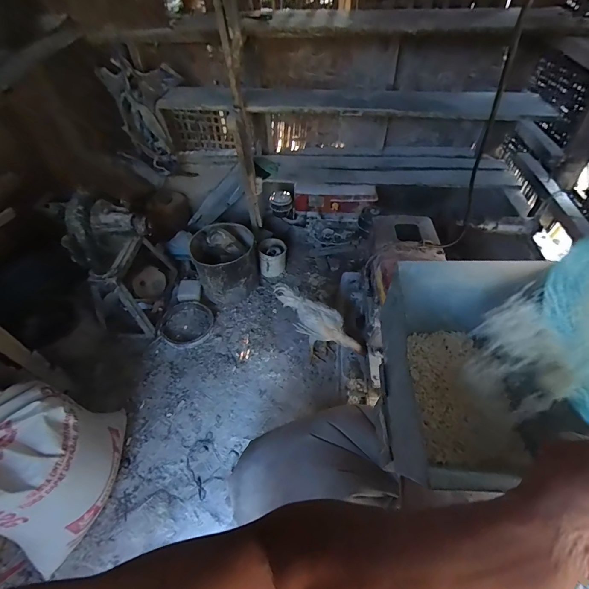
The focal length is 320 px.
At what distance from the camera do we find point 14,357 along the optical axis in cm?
114.9

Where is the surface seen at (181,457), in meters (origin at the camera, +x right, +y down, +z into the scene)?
(-0.465, 0.668, 1.330)

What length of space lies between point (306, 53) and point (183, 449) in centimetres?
180.3

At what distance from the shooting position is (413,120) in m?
1.758

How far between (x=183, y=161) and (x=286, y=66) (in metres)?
0.760

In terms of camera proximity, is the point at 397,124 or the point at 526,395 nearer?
the point at 526,395

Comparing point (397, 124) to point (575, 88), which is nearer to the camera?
point (575, 88)

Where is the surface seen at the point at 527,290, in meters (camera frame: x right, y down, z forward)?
(0.273, -0.005, 0.380)

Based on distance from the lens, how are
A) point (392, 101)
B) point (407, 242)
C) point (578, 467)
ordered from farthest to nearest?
point (392, 101) > point (407, 242) > point (578, 467)

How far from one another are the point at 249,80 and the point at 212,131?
0.425 metres

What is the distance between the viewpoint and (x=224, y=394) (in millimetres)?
1491

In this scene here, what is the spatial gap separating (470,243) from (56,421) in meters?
1.632

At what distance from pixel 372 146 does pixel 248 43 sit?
80.8 centimetres

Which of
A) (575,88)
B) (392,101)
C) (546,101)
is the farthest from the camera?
(392,101)

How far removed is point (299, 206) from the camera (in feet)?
6.040

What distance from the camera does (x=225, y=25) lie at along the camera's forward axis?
3.397 ft

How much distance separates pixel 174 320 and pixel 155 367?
269mm

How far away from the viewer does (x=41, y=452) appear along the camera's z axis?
1.023 m

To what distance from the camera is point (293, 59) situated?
57.86 inches

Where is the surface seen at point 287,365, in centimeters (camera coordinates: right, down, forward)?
(-3.4, 34.8, 157.9)

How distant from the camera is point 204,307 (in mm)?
1806

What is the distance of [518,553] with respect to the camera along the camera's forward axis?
0.203m

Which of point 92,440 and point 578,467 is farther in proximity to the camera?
point 92,440
